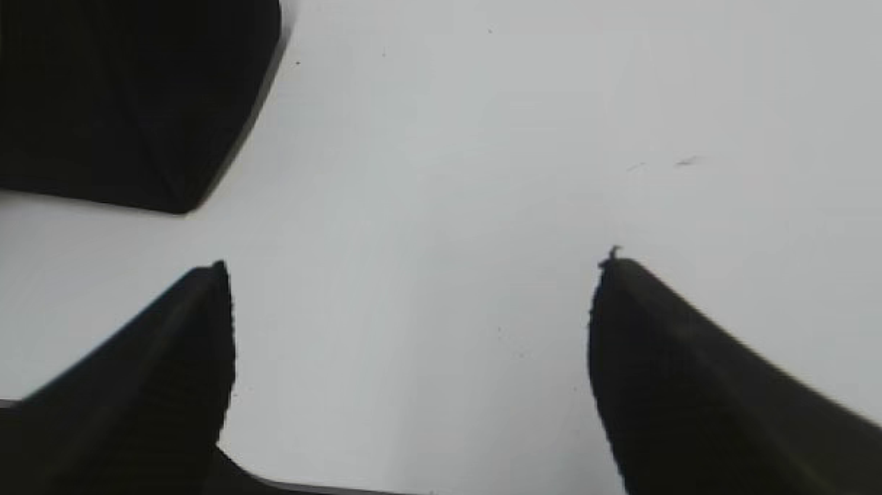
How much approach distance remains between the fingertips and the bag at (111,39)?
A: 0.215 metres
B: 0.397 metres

A

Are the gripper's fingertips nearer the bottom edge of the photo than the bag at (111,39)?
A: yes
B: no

A

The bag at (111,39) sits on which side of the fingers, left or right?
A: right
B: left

B

